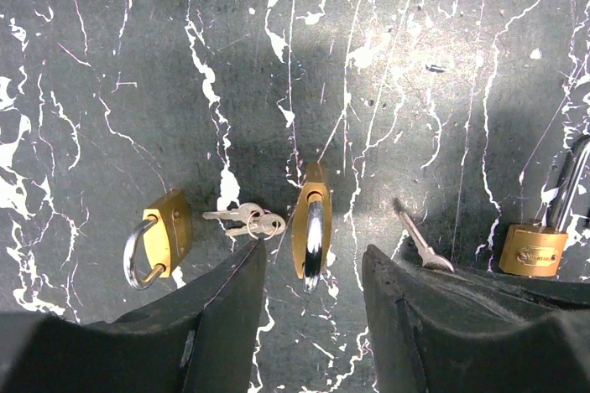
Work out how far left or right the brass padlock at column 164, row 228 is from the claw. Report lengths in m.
Around 0.070 m to the left.
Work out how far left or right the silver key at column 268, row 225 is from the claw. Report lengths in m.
Around 0.025 m to the left.
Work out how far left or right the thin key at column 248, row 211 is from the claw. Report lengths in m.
Around 0.035 m to the left.
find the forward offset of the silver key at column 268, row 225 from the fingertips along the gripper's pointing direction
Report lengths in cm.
Estimated 3.8 cm.
